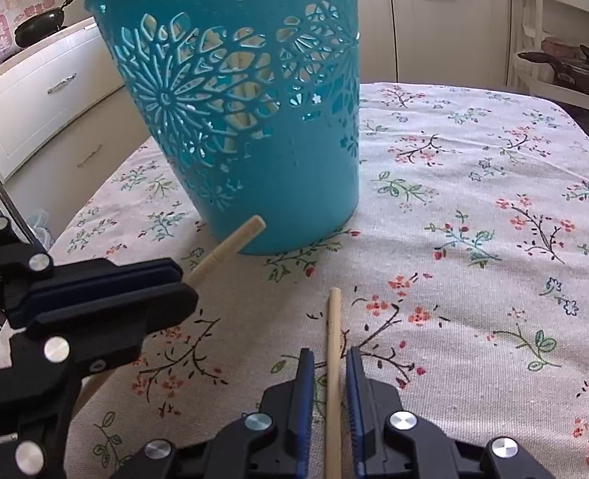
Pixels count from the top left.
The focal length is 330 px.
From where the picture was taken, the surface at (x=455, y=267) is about 14.4 cm away.
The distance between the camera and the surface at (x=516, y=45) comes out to 68.5 cm.
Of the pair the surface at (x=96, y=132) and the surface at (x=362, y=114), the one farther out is the surface at (x=96, y=132).
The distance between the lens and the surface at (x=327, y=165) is 15.1 cm.
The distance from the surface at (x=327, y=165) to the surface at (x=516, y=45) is 100.6 cm.
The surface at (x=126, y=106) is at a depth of 121.9 cm.
